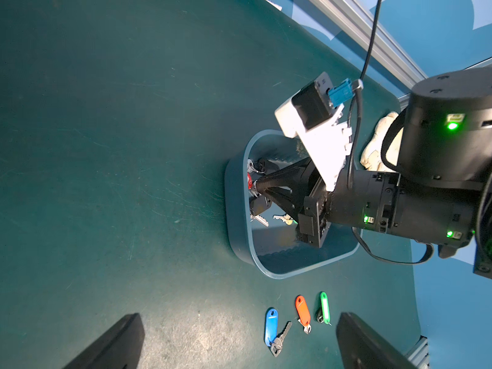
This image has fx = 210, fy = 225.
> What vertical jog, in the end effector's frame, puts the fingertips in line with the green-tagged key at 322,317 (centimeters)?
It's 25.5 centimeters down.
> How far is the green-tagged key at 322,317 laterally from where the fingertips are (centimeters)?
About 14.4 centimeters to the right, I think.
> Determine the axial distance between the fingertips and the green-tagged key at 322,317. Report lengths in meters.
0.170 meters.
